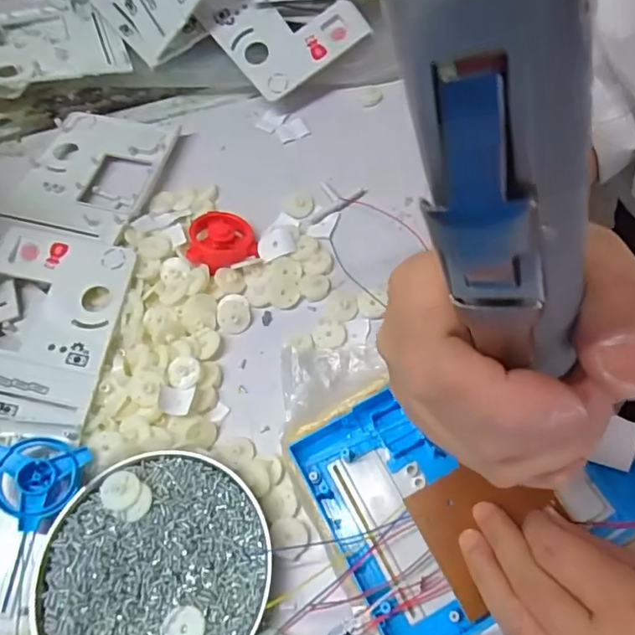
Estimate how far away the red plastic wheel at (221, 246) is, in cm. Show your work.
Endpoints: (185, 246), (258, 246)
Physical span ≈ 5.6 cm
Apparent span = 258 − 185 = 73 px
Focal length ≈ 530 px
Depth = focal length × physical span ÷ apparent span = 530 × 5.6 ÷ 73 = 40.7 cm
